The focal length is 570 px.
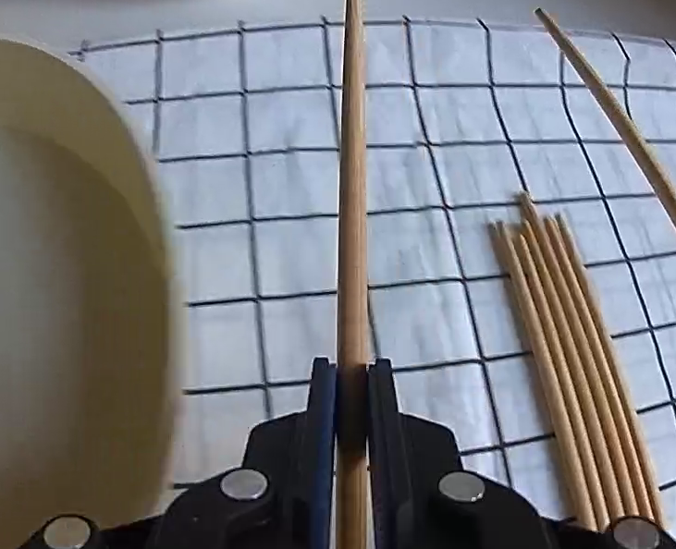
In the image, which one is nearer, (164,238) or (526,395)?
(164,238)

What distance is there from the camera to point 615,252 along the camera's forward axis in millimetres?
268

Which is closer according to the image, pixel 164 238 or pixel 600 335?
pixel 164 238

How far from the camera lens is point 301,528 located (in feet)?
0.246

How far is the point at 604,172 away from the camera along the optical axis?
29.0 cm

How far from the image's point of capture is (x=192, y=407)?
21.9cm

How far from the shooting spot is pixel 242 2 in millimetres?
335

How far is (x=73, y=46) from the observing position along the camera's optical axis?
0.285 m

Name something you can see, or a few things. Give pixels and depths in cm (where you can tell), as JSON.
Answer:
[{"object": "white basin", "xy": [129, 187]}, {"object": "checked cloth", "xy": [259, 187], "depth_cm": 26.6}]

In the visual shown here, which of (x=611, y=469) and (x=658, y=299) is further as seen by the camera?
(x=658, y=299)

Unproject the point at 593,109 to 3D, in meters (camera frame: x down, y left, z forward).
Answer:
(-0.099, -0.156, 0.310)

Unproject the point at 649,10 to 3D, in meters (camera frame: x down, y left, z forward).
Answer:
(-0.215, -0.259, 0.380)

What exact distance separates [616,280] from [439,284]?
0.310 feet

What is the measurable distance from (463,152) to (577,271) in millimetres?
85

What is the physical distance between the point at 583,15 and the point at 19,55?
0.375m

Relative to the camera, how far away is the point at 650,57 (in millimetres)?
303

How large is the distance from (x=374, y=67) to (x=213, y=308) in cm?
15.9

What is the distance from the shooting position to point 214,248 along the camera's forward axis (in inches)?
9.87
